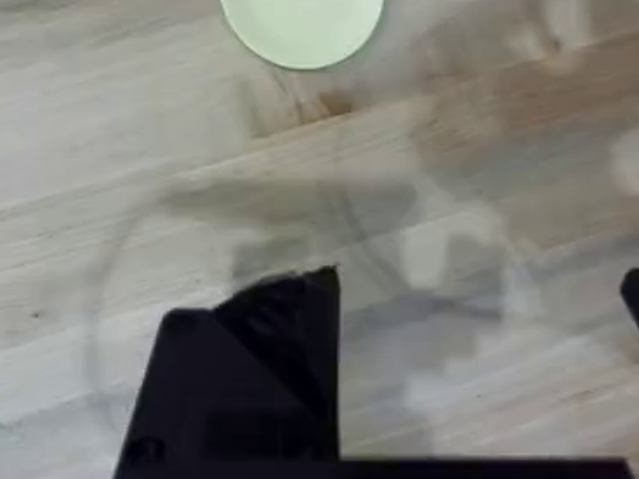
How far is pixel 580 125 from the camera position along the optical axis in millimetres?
466

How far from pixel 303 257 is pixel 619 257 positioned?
238 millimetres

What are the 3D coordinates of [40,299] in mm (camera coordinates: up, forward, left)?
(-41, 440, 191)

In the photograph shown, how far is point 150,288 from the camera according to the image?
445 mm

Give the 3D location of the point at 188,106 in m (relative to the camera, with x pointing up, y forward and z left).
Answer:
(0.093, 0.446, 0.092)

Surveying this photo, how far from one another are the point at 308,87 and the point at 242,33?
5.8 centimetres

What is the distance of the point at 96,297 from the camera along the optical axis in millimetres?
443

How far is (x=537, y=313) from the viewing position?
0.465 m

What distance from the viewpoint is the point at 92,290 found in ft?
1.452

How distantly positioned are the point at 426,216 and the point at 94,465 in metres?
0.292

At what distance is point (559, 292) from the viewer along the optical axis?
466mm

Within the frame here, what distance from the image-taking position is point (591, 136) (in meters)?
0.467

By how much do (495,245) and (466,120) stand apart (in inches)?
3.71

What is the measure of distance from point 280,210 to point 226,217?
0.038m

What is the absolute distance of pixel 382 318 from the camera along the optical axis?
1.500 ft

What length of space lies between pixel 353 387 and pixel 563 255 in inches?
7.24

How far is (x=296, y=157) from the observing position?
0.451m

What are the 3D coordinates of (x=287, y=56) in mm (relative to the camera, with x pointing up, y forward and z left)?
(128, 444, 22)
